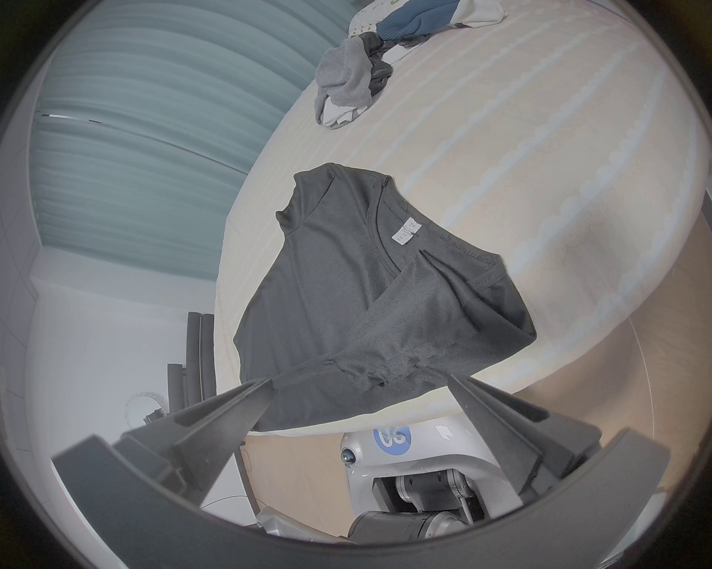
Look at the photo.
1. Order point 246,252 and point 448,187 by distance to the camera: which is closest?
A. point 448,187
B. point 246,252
A
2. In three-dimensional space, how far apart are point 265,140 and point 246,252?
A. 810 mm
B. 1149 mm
B
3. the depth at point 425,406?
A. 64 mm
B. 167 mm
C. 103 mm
B
